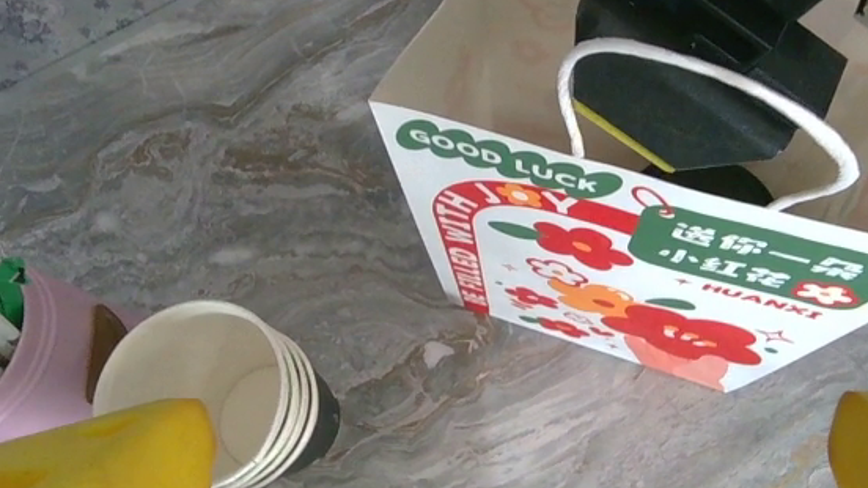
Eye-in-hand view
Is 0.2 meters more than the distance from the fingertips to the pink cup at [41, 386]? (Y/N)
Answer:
N
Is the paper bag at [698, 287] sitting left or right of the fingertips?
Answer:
right
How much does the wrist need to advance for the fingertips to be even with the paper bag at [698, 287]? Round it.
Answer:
approx. 7 inches
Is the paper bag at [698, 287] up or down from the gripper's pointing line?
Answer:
down
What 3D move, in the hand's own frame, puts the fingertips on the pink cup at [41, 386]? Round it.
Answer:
left: 10 inches, then down: 6 inches, then forward: 7 inches
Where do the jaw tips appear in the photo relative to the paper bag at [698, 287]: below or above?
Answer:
below
